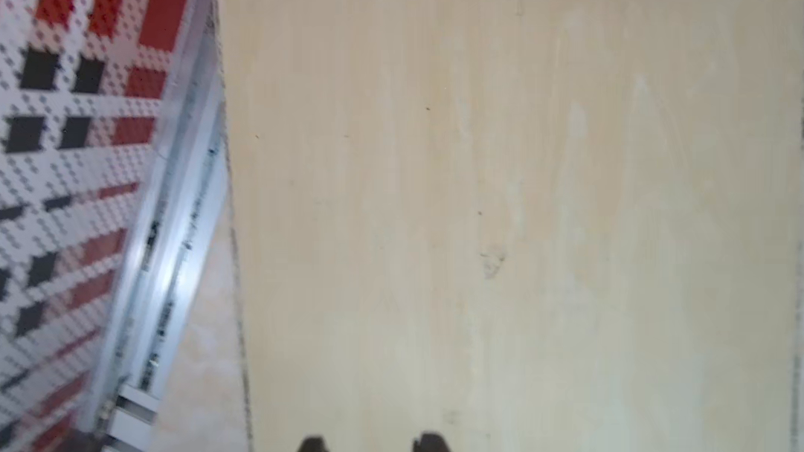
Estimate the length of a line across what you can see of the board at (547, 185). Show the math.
True size ≈ 29.6 cm
Edge pixels: (233, 185), (799, 185)
Size in the image = 799 − 233 = 566 px
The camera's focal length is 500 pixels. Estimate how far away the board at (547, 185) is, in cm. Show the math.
Depth = focal length × true size ÷ size in the image = 500 × 29.6 ÷ 566 = 26.1 cm
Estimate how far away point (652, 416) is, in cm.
26.9
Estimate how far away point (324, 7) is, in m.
0.278
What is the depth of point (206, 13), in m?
0.340
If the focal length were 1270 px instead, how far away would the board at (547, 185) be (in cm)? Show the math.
Depth = focal length × true size ÷ size in the image = 1270 × 29.6 ÷ 566 = 66.4 cm
